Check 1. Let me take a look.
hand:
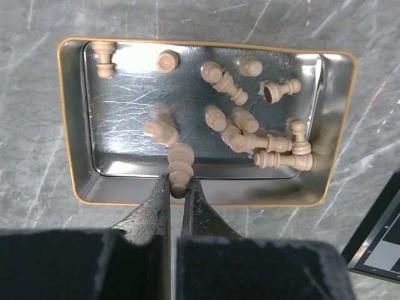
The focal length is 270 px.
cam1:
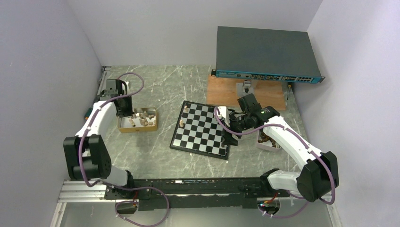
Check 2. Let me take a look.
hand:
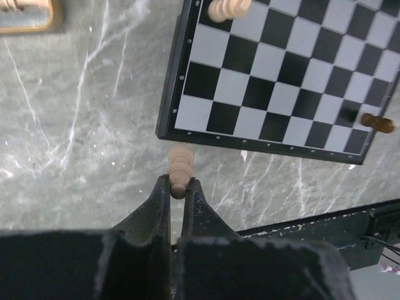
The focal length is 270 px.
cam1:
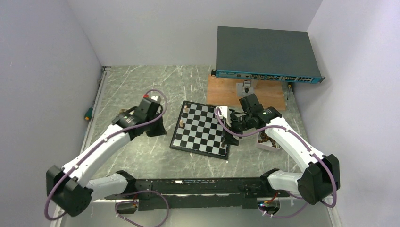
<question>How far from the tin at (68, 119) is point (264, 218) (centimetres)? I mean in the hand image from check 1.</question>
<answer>20 cm</answer>
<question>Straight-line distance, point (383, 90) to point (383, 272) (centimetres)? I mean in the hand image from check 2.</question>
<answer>37 cm</answer>
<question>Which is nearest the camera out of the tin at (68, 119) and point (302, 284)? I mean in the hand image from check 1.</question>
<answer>point (302, 284)</answer>
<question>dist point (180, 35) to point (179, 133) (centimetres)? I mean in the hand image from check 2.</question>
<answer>9 cm</answer>
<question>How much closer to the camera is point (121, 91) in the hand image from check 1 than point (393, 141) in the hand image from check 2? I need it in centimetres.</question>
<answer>18 cm</answer>
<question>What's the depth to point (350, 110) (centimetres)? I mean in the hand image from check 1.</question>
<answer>24 cm</answer>
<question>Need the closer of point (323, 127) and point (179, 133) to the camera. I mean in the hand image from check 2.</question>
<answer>point (179, 133)</answer>
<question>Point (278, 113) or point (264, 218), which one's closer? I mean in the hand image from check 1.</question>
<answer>point (278, 113)</answer>
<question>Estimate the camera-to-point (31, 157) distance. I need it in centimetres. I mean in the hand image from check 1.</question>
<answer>23 cm</answer>
